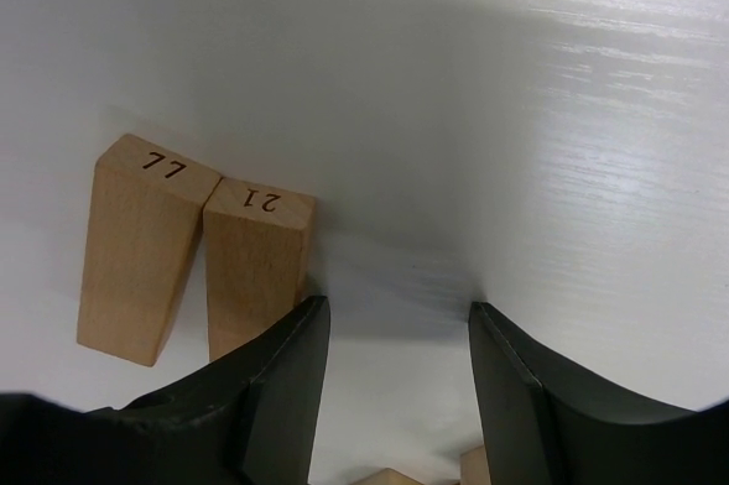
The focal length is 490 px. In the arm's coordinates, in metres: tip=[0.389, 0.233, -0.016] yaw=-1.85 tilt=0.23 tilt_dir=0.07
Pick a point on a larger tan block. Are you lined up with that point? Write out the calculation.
Larger tan block: at (151, 193)
Spot straight below the gripper: (395, 305)
Offset right in the image ≈ -0.054 m
Offset up in the image ≈ 0.048 m
Image right, in the arm's axes = (cos(yaw), sin(yaw)) = (cos(-1.85), sin(-1.85)) = (-0.276, -0.961)
Image up, in the arm's axes = (-sin(yaw), cos(yaw)) = (0.961, -0.276)
Move = offset right × image right + offset up × image up = -0.054 × (-0.276, -0.961) + 0.048 × (0.961, -0.276) = (0.061, 0.039) m
New position = tip + move = (0.389, 0.233) + (0.061, 0.039) = (0.450, 0.272) m
Length of the move = √(0.061² + 0.039²) = 0.072 m
Lined up (within 0.02 m)? 0.072 ≥ 0.02, so no
